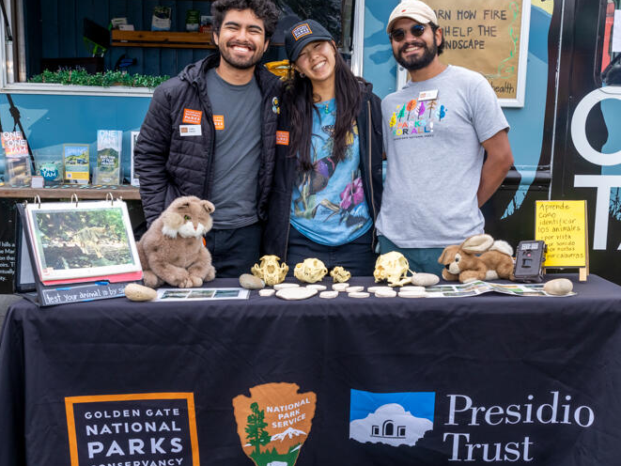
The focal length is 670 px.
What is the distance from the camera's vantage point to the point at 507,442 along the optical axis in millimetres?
2180

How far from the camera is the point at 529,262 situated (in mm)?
2343

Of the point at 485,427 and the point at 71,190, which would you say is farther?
the point at 71,190

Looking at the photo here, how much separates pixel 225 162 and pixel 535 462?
1.59 metres

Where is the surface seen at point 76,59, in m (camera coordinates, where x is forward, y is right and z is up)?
(5.75, -1.91, 1.43)

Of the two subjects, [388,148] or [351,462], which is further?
[388,148]

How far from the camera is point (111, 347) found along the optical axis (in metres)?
2.12

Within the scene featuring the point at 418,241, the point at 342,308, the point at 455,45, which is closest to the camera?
the point at 342,308

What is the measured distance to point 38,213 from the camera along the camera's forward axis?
219 centimetres

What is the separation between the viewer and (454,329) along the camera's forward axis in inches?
83.8

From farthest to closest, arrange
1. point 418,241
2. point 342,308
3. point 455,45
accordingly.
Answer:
point 455,45 > point 418,241 > point 342,308

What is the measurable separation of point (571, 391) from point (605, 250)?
1862mm

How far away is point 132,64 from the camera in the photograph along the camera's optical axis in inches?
248

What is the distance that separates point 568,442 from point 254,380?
3.48ft

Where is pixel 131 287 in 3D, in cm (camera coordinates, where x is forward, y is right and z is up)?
(212, -54, -17)

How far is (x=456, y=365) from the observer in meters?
2.15

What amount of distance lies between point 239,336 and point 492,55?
7.43 ft

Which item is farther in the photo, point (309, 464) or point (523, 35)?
point (523, 35)

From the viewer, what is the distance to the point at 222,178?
2709 millimetres

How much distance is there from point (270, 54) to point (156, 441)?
4.64 meters

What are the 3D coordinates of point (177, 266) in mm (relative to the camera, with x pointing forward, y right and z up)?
(2319, -444, -112)

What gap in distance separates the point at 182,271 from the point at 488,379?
42.3 inches

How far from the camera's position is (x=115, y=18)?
20.4 ft
